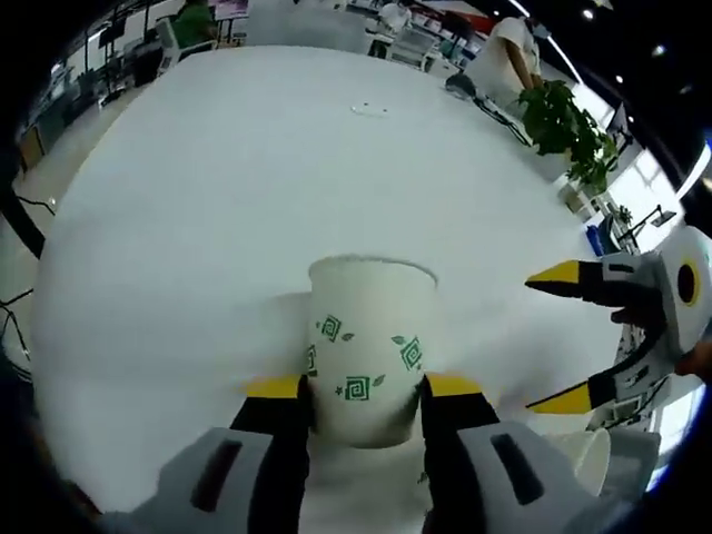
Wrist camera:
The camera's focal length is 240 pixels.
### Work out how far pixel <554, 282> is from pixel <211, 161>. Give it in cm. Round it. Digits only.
33

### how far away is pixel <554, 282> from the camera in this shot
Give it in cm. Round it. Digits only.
14

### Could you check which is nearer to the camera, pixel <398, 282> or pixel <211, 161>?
pixel <398, 282>

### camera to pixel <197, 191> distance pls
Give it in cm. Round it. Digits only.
17

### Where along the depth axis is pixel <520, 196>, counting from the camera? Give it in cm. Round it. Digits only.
35

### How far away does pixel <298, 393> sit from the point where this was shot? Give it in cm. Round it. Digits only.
9

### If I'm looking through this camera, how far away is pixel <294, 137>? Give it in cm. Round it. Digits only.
23

